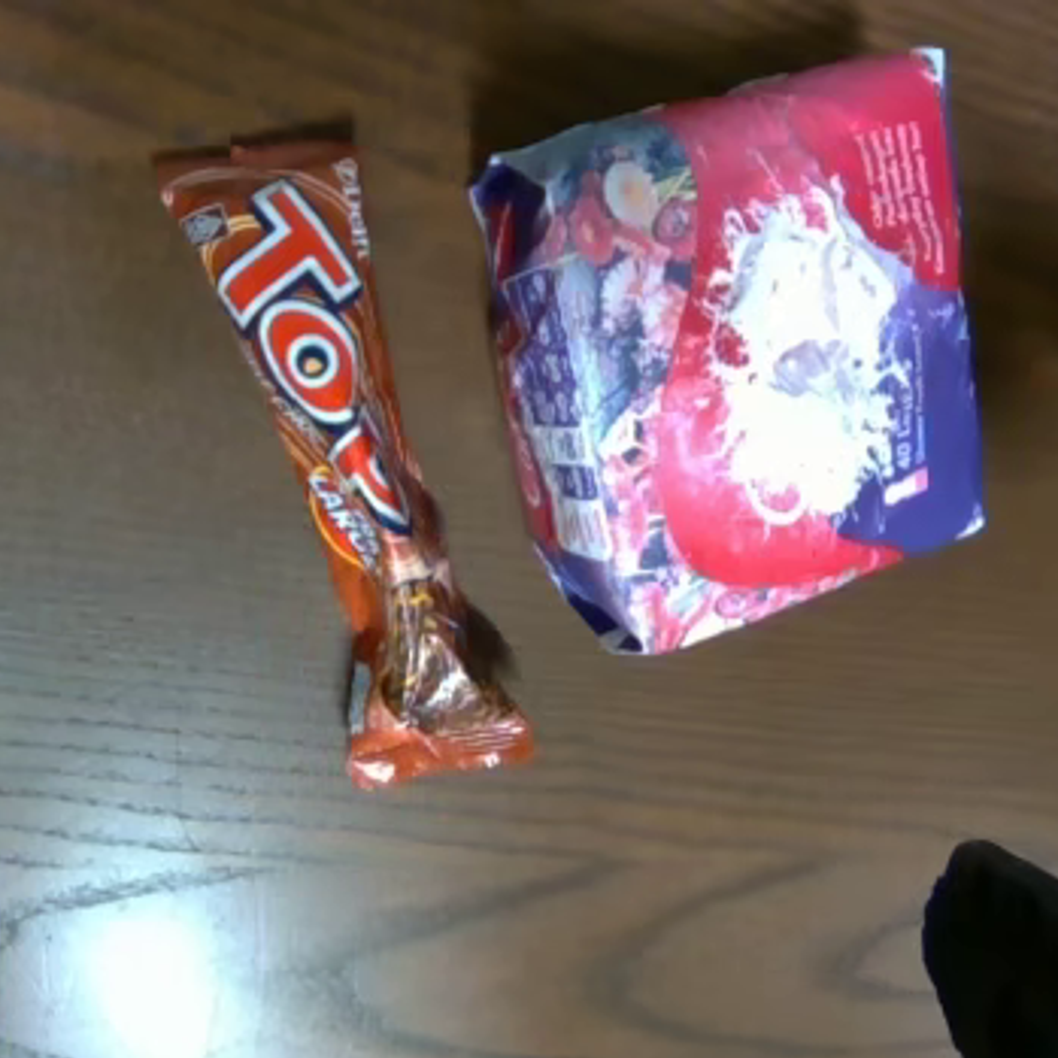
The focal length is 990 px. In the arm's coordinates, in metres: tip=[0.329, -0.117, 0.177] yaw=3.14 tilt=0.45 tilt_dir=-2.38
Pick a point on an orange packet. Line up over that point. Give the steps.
Orange packet: pixel (262, 201)
Going straight down, the gripper lands at: (232, 571)
Offset right in the picture ≈ 0.007 m
Offset up in the picture ≈ 0.093 m
Picture right, in the arm's axes = (cos(yaw), sin(yaw)) = (cos(3.14), sin(3.14)) = (-1.000, 0.002)
Picture up, in the arm's axes = (-sin(yaw), cos(yaw)) = (-0.002, -1.000)
Move = offset right × picture right + offset up × picture up = 0.007 × (-1.000, 0.002) + 0.093 × (-0.002, -1.000) = (-0.007, -0.093) m
Goal = tip + move = (0.329, -0.117) + (-0.007, -0.093) = (0.322, -0.210) m
Length of the move = √((-0.007)² + (-0.093)²) = 0.093 m
Lined up before the move (within 0.02 m)? 0.093 ≥ 0.02, so no
